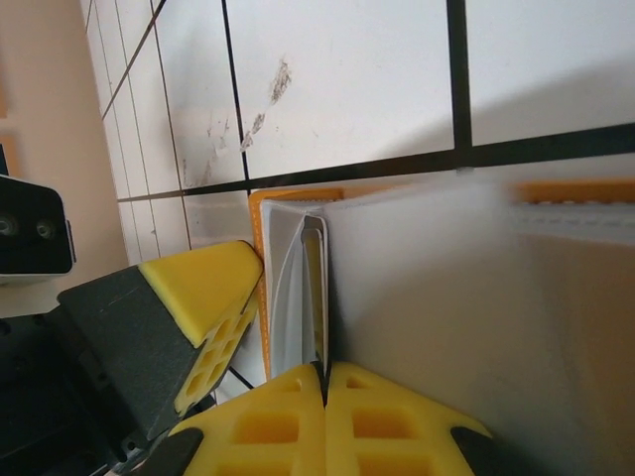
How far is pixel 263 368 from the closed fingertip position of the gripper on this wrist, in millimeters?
91

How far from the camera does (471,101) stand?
0.229 feet

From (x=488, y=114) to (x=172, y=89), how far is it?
0.198 m

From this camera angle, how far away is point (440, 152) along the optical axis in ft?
0.254

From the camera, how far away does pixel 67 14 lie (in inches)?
19.70

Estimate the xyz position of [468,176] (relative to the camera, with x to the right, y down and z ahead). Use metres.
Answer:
(0.028, -0.012, 0.073)

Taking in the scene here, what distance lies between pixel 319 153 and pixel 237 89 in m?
0.058

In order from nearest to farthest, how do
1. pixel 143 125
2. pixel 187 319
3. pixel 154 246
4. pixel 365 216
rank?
pixel 365 216, pixel 187 319, pixel 143 125, pixel 154 246

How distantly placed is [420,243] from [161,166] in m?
0.238

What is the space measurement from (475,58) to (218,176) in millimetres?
135

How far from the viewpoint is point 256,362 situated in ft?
0.604

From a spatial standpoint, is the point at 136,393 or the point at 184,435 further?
the point at 136,393

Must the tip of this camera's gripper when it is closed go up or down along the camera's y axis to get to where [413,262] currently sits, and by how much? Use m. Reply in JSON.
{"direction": "up", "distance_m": 0.030}

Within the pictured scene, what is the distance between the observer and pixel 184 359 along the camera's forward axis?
12.8cm

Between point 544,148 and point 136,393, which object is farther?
point 136,393

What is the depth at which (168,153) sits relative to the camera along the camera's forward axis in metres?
0.249

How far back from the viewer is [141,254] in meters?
0.414

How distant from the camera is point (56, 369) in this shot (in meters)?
0.138

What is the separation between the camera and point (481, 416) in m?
0.068

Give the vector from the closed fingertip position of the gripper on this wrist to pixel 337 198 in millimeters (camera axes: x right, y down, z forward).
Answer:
(4, -46, 13)

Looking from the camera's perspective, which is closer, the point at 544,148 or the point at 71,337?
the point at 544,148

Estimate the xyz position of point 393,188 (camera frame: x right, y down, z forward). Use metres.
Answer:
(0.017, -0.012, 0.086)

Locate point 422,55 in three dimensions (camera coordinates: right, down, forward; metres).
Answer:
(0.021, -0.037, 0.077)

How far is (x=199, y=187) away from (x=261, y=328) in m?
0.088

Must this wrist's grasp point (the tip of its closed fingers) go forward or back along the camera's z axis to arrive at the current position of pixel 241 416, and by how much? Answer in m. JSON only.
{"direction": "back", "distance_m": 0.024}

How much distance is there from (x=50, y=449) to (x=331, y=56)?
148mm

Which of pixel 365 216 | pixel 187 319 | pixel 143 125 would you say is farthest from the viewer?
pixel 143 125
